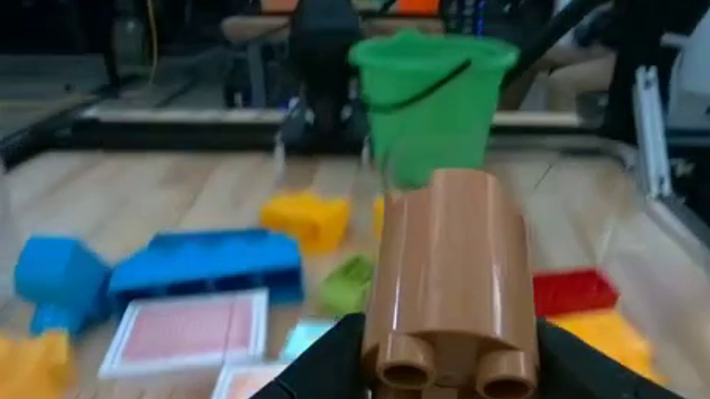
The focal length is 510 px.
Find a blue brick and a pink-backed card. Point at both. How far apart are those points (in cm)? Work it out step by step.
Blue brick: at (211, 261), depth ≈ 36.0 cm
Pink-backed card: at (186, 332), depth ≈ 31.0 cm
Offset in the image plane ≈ 4.3 cm
Depth offset = 36.0 − 31.0 = 5.0 cm
Total distance = √(offset in the image plane² + depth offset²) = √(4.3² + 5.0²) = 6.6 cm
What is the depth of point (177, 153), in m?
0.635
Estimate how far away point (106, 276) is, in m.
0.348
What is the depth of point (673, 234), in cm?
46.6
